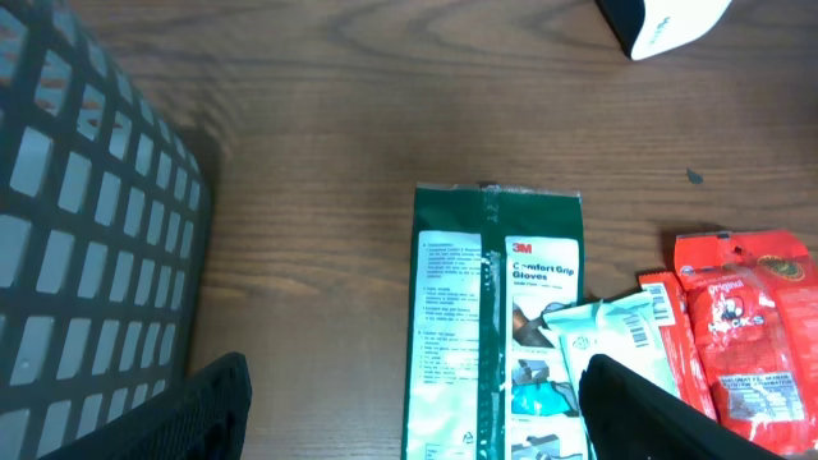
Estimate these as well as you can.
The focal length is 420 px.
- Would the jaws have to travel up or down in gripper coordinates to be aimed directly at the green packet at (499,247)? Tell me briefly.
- The gripper should go down.
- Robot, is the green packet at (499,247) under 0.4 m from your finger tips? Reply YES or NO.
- YES
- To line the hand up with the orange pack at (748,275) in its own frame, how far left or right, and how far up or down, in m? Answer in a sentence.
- Move the gripper 0.249 m to the right and 0.091 m down.
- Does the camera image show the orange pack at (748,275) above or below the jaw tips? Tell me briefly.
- In the camera image, the orange pack at (748,275) is above the jaw tips.
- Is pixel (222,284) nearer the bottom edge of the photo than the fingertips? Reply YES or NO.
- NO.
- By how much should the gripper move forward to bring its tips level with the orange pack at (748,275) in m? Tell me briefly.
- About 0.188 m, forward only.
